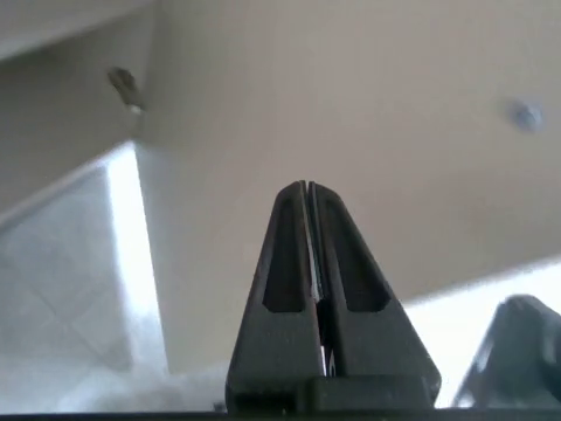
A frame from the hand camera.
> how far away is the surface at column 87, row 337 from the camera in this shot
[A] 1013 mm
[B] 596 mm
[B] 596 mm
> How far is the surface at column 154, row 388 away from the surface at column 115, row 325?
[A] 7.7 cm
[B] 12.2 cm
[B] 12.2 cm
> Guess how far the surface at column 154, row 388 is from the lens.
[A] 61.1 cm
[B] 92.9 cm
[A] 61.1 cm
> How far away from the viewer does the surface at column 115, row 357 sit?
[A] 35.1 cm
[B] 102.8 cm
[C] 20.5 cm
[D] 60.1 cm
[D] 60.1 cm
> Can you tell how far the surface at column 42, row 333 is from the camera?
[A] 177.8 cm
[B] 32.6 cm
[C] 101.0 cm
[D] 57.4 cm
[D] 57.4 cm
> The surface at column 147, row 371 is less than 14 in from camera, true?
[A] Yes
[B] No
[B] No
